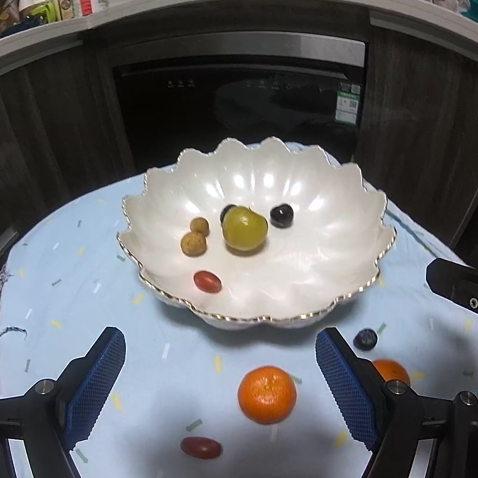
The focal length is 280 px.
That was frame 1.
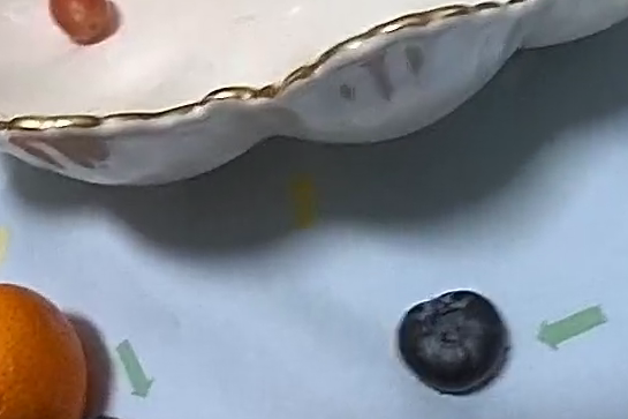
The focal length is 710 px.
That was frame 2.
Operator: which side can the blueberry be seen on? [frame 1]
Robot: right
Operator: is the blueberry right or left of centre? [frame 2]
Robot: right
